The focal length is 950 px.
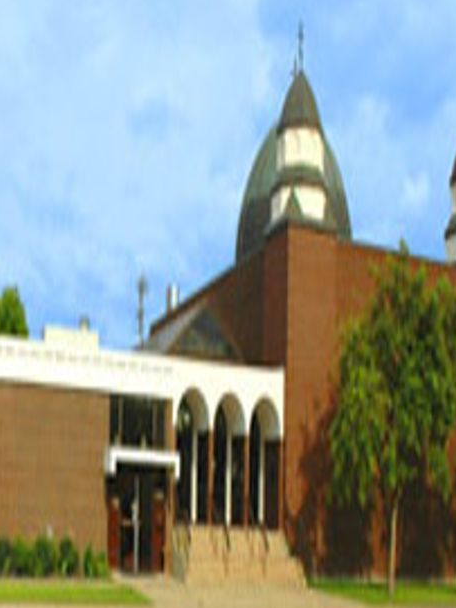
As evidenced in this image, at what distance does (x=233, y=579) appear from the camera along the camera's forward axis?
2877 centimetres

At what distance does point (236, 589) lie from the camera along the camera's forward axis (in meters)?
27.0

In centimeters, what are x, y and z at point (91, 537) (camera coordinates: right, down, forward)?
(-389, 668, 2671)

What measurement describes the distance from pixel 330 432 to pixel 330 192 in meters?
17.4

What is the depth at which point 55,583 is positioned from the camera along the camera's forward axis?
23.5 meters

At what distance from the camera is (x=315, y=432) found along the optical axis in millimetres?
32944

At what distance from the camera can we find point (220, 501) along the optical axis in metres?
33.0

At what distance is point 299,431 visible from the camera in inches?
1284

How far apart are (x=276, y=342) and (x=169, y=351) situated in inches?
163

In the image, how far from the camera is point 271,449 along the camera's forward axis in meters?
32.8

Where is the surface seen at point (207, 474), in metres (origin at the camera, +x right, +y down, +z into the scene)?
(-0.69, 5.84, 32.42)

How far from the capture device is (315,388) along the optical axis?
33.3 m

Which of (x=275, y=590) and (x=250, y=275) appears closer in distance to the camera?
(x=275, y=590)

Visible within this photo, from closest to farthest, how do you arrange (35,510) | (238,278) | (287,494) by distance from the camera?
(35,510), (287,494), (238,278)

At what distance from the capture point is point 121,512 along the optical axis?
2851 centimetres

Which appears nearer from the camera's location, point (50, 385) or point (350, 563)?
point (50, 385)

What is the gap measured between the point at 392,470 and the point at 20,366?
36.7 ft

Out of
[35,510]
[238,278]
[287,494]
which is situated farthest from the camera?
[238,278]

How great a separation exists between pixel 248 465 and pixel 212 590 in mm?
7217

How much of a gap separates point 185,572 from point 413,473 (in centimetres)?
743

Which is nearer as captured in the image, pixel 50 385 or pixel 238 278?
pixel 50 385

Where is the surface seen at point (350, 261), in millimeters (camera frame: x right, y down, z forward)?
(4413, -1501, 35498)

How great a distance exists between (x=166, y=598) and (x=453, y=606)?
869 centimetres
